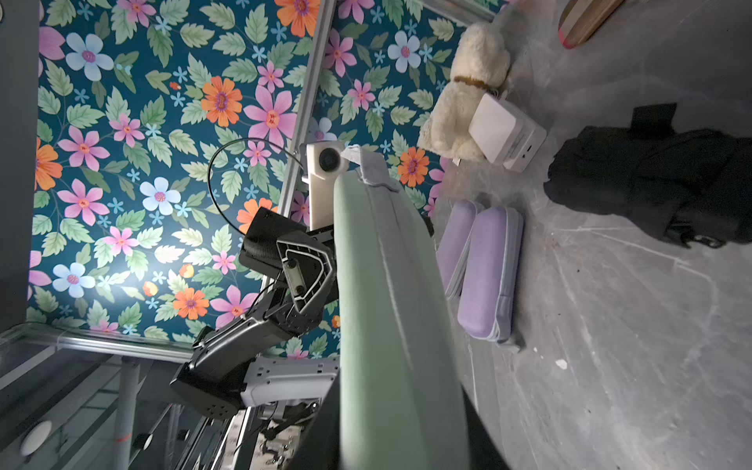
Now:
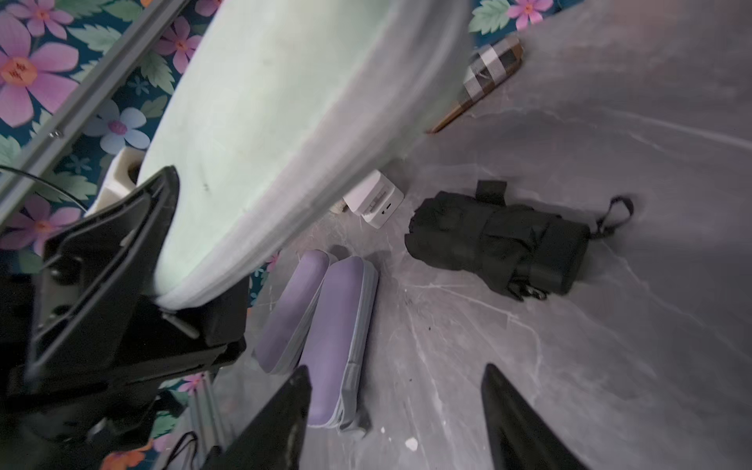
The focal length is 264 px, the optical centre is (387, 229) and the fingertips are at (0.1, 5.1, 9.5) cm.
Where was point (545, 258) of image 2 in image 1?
[715, 201]
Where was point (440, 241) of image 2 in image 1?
[582, 188]
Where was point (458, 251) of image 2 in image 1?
[603, 197]
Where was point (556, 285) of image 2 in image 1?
[729, 233]
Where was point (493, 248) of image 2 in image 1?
[646, 193]
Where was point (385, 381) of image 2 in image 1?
[536, 312]
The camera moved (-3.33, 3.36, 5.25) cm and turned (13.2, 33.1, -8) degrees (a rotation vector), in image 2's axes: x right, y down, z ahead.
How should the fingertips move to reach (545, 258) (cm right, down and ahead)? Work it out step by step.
Match in image 1: (715, 201)
Lens distortion: small
With the camera's turn undone = (715, 201) rotated by (-13.2, -33.1, 8) degrees = (472, 285)
Disparity in x = 472 - 545 = -73 px
Pixels from centre = 472 - 387 = 85 px
Depth = (focal length * move right - pixels from centre * move ahead) / disparity = (264 * (-3.33) - 85 * 5.25) / (-73) = (-879.12 - 446.25) / (-73) = -1325.37 / (-73) = 18.2 cm
Right of the camera = (x - centre x) * depth / focal length = (545 - 387) * 18.2 / 264 = 10.9 cm
Down from the camera = (y - centre y) * depth / focal length = (258 - 229) * 18.2 / 264 = 2.0 cm
From the fingertips = (right, down, depth) - fingertips = (10.9, 2.0, 18.2) - (0.1, 5.1, 9.5) = (10.8, -3.1, 8.7) cm
Between the fingers? no
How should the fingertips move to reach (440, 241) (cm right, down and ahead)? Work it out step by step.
Match in image 1: (582, 188)
Lens distortion: small
With the camera's turn undone = (582, 188) rotated by (-13.2, -33.1, 8) degrees = (401, 265)
Disparity in x = 401 - 440 = -39 px
Pixels from centre = 401 - 387 = 14 px
Depth = (focal length * move right - pixels from centre * move ahead) / disparity = (264 * (-3.33) - 14 * 5.25) / (-39) = (-879.12 - 73.5) / (-39) = -952.62 / (-39) = 24.4 cm
Right of the camera = (x - centre x) * depth / focal length = (440 - 387) * 24.4 / 264 = 4.9 cm
Down from the camera = (y - centre y) * depth / focal length = (241 - 229) * 24.4 / 264 = 1.1 cm
From the fingertips = (right, down, depth) - fingertips = (4.9, 1.1, 24.4) - (0.1, 5.1, 9.5) = (4.8, -4.0, 14.9) cm
Between the fingers? no
